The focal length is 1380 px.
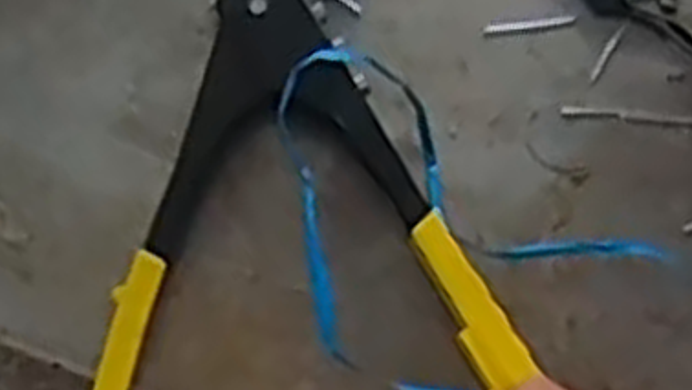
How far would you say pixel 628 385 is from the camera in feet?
2.03

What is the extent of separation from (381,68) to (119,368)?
0.18 m

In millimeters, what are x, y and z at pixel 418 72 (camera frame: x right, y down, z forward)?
(34, -58, 652)

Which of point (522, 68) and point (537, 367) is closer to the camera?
point (537, 367)

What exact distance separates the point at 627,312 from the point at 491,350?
7.1 cm

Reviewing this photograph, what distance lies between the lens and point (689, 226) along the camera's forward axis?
63.2 cm

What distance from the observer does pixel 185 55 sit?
648 mm

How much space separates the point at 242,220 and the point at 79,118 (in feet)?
0.30

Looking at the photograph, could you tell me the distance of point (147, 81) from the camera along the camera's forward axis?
646 mm

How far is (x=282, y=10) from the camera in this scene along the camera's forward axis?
62.7 centimetres

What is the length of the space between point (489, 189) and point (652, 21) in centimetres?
11.3

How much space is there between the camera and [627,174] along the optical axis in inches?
25.18

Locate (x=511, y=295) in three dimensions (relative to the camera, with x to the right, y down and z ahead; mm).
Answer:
(74, 45, 624)

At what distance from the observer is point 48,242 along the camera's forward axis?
2.055 ft

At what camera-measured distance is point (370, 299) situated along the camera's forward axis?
0.62m

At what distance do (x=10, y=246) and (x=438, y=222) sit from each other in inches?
7.66

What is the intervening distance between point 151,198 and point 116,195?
1.7cm

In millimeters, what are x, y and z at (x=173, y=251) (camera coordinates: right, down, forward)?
(-78, 26, 620)

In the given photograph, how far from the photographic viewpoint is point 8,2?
653mm
